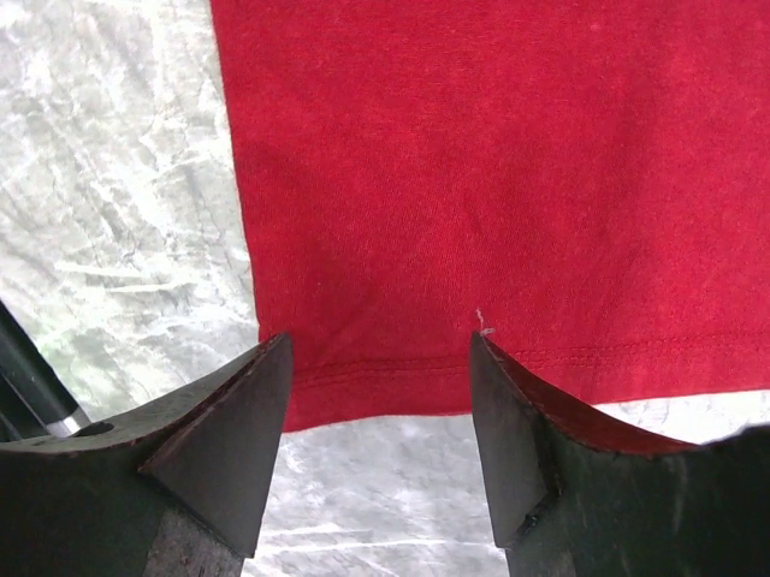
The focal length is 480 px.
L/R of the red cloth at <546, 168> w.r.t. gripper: Right
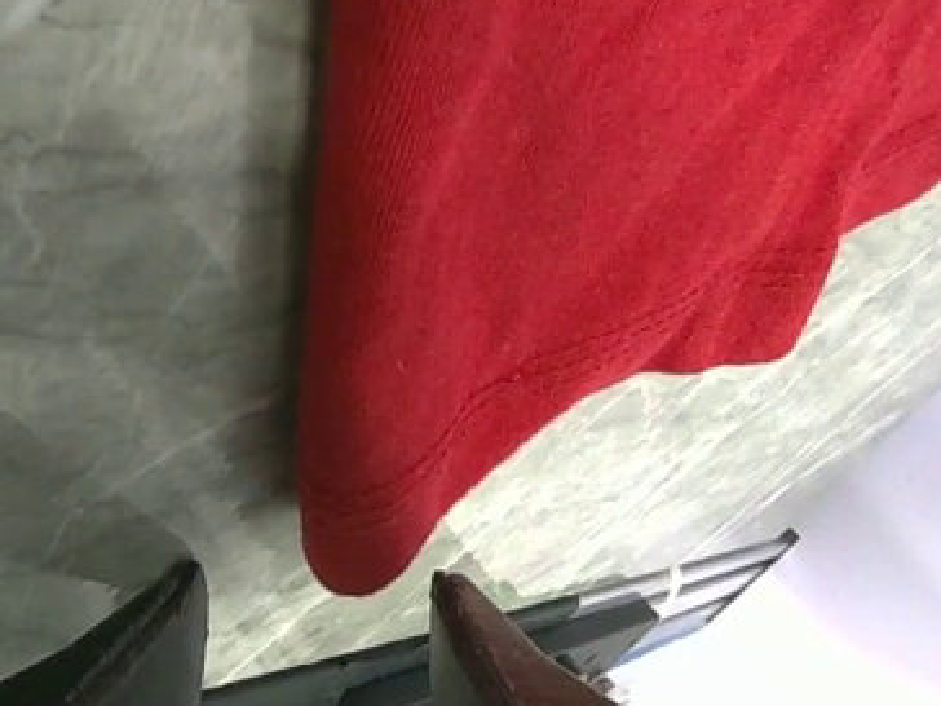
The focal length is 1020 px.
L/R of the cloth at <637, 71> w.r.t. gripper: Right
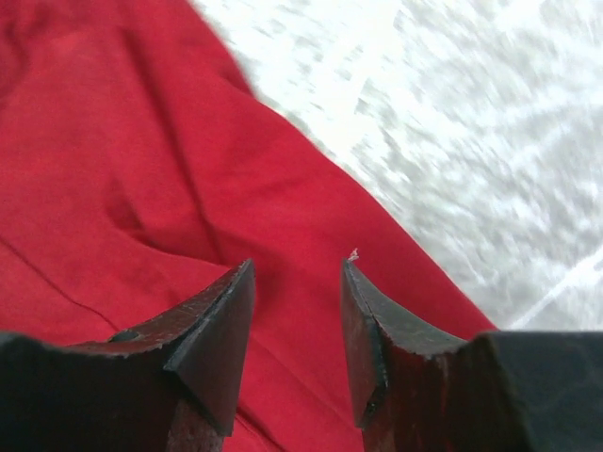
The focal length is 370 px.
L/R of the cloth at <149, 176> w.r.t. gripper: Left
